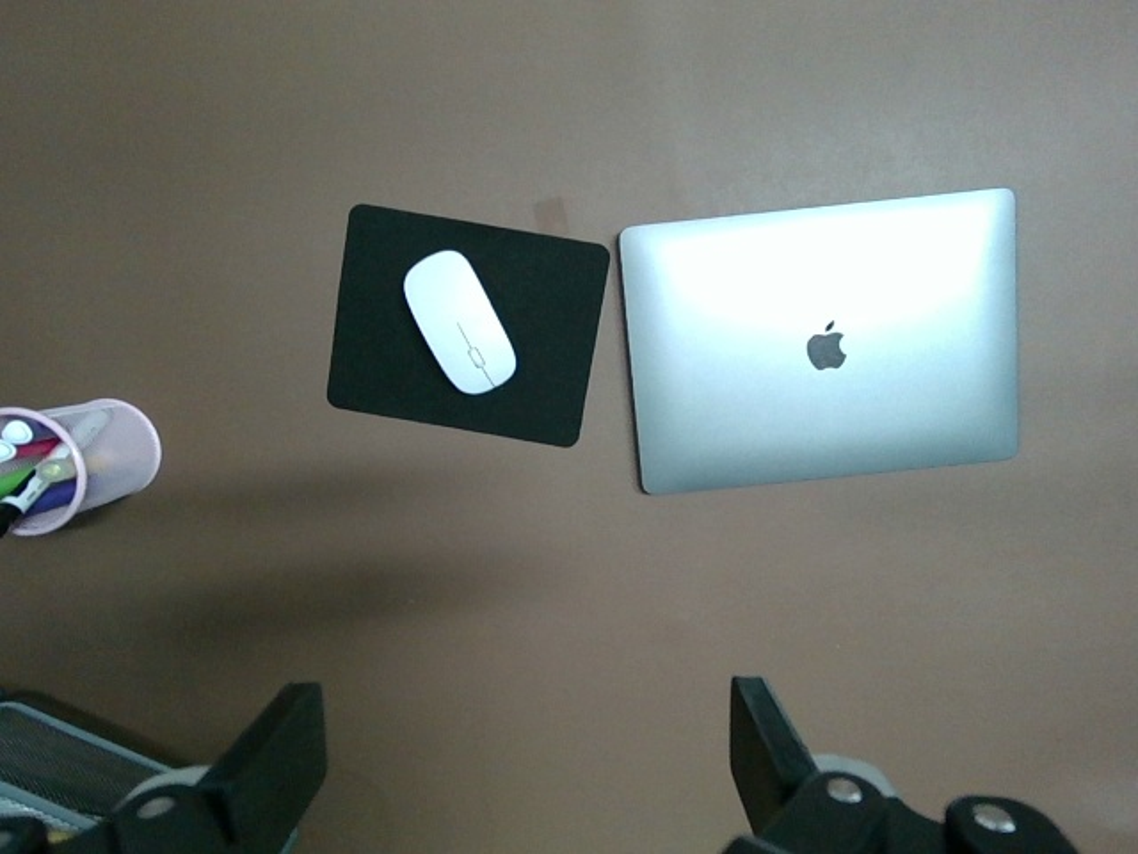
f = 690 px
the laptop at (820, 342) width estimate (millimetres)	211
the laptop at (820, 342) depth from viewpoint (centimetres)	54.0
